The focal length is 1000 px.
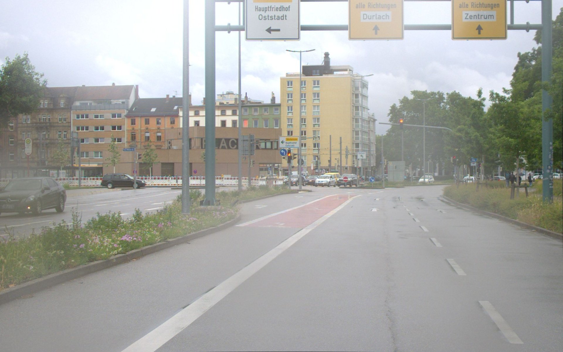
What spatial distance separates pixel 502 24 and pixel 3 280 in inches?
938

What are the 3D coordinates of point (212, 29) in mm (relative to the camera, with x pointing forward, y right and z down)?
(31956, -2124, -4523)

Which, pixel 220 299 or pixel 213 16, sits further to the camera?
pixel 213 16

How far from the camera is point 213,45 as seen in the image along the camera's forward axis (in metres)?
31.9

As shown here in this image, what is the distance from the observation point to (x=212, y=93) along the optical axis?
105ft

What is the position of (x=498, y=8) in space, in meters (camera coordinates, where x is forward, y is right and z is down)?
(31.61, 6.89, -5.13)

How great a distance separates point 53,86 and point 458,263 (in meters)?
60.3

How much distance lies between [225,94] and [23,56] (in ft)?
142

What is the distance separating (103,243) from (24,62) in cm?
5871

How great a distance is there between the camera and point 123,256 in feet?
49.3

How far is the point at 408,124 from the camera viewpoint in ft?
261

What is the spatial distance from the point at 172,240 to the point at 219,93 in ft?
45.2

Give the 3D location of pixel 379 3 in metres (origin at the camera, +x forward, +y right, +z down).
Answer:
(31.72, 3.16, -5.28)

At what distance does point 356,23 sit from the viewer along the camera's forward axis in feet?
104

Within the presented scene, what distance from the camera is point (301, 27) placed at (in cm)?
3183

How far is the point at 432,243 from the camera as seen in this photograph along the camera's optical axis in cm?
2161

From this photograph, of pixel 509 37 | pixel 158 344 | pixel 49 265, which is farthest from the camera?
pixel 509 37

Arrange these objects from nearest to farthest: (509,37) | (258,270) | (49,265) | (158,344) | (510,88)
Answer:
(158,344), (49,265), (258,270), (509,37), (510,88)

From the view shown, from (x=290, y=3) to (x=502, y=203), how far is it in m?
13.7

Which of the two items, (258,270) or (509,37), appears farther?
(509,37)

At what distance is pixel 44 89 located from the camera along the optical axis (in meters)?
72.6

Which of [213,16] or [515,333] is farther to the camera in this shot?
[213,16]

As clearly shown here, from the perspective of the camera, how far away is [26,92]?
71361mm
